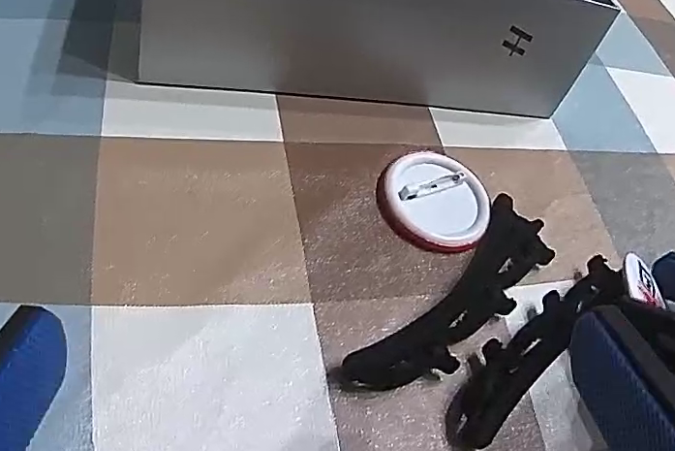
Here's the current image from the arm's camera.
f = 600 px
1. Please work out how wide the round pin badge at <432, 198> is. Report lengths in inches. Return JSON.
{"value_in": 1.6}
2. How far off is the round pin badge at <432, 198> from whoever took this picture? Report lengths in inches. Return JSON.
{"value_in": 8.1}
